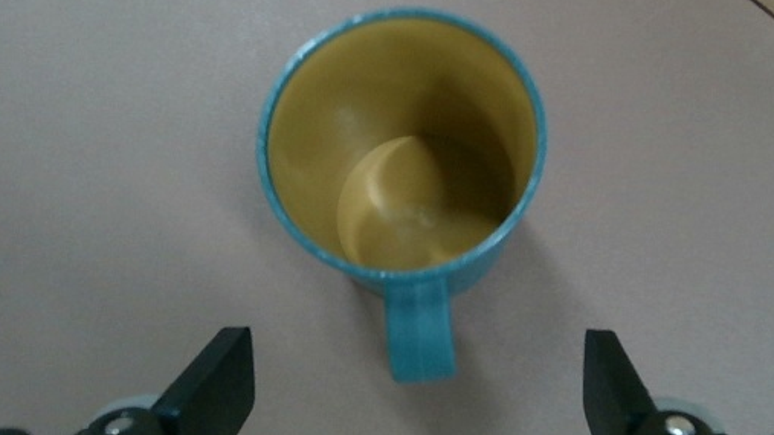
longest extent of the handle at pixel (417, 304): 3 centimeters
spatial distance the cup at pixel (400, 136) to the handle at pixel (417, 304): 12 centimeters
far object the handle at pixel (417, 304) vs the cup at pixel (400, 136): the cup
